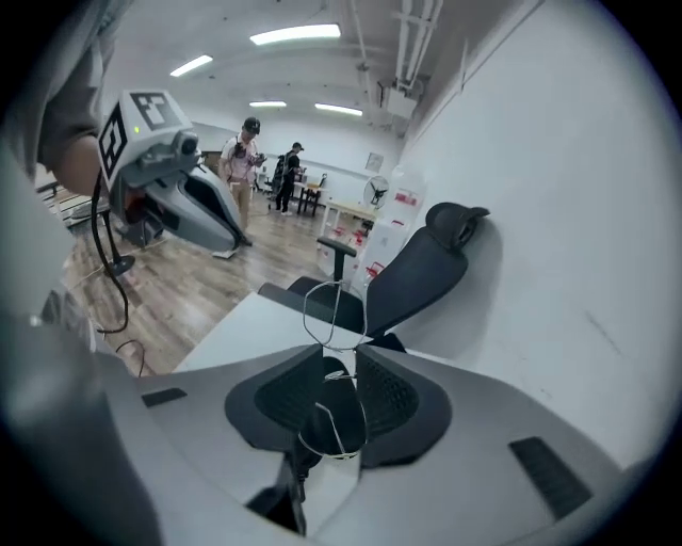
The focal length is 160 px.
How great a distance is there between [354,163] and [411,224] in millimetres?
4367

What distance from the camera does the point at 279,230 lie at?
294.9cm

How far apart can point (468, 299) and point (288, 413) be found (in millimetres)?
549

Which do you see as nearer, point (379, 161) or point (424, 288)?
point (424, 288)

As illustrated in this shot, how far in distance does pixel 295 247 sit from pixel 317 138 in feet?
14.06

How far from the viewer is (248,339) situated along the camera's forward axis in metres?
0.28

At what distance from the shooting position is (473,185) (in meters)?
0.52

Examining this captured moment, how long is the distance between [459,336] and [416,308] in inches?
6.43

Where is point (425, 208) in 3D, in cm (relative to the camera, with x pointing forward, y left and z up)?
(106.6, -60.9, 45.2)

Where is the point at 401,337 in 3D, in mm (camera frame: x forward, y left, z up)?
(786, -308, -354)

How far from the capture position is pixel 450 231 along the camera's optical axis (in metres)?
0.47

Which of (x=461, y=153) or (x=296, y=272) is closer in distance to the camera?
(x=461, y=153)

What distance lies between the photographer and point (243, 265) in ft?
5.82

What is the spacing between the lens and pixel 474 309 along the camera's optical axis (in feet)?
1.25

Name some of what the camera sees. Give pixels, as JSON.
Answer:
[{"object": "wire-rimmed glasses", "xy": [333, 310]}]

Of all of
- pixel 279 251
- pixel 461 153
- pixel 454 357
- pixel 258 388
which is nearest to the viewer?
pixel 258 388

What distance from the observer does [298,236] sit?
2.98 metres

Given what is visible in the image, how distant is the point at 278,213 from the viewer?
3.86m
